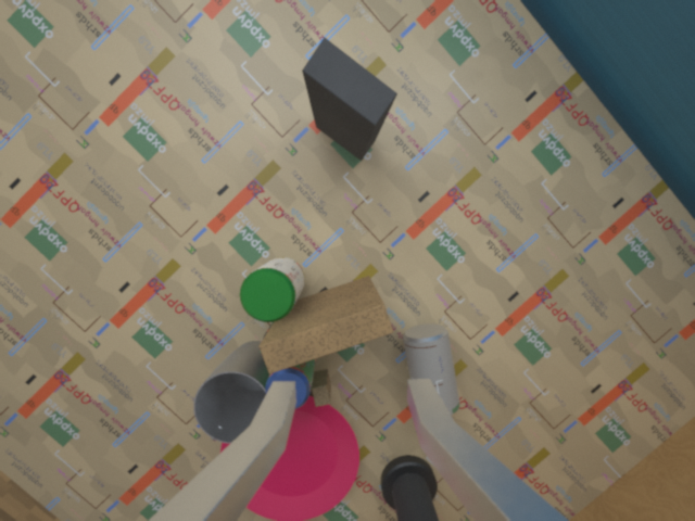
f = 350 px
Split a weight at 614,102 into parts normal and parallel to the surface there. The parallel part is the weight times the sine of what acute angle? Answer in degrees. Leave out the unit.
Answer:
90
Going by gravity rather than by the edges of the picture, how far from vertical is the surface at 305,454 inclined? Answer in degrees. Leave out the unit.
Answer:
90
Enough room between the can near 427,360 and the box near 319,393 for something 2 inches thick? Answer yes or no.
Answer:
yes
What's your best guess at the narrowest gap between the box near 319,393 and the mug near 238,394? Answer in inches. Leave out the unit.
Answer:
2
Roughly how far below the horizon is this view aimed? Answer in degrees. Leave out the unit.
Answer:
83
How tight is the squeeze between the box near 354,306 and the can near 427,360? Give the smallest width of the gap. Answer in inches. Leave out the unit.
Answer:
3
